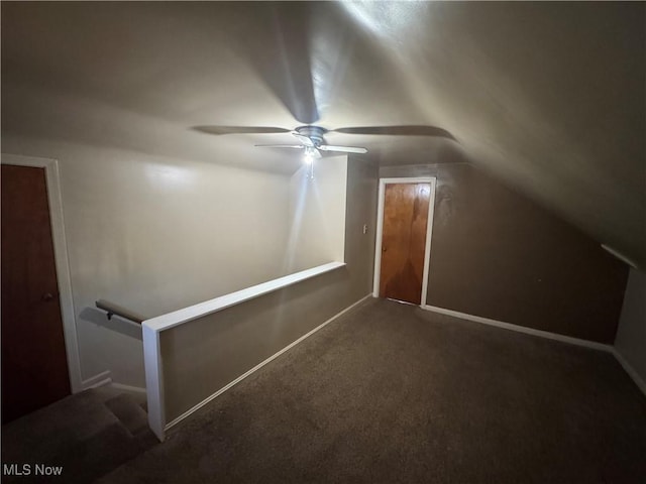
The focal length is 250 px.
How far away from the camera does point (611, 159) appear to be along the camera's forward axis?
3.04ft

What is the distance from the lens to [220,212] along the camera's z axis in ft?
10.5

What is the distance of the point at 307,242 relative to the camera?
3863 mm

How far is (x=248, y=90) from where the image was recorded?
4.63 feet

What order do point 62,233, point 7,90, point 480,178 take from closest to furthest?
point 7,90 < point 62,233 < point 480,178

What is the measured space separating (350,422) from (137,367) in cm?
224

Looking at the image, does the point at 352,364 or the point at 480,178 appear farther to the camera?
the point at 480,178

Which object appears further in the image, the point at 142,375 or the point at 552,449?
the point at 142,375

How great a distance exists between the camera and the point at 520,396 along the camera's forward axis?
2.12 m

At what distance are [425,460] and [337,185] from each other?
2.82m

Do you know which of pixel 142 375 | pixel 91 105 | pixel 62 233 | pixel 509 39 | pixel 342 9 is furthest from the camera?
pixel 142 375

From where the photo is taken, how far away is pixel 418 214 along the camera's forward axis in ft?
12.5

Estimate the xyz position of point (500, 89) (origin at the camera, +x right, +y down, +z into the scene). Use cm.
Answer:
(64, -55, 92)

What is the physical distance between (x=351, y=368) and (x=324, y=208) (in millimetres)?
2046

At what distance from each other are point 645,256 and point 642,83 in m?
2.21

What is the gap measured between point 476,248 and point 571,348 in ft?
4.71

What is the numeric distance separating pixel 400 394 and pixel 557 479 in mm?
967

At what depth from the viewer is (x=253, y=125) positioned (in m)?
2.04

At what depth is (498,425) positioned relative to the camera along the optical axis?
184 cm

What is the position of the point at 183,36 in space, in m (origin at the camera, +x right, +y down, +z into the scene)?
(-0.53, -0.78, 0.96)

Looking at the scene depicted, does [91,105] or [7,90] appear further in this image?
[91,105]

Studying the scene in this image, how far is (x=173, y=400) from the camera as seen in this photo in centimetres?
174

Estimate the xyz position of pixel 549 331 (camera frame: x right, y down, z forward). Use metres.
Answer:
(2.72, 1.07, 3.05)
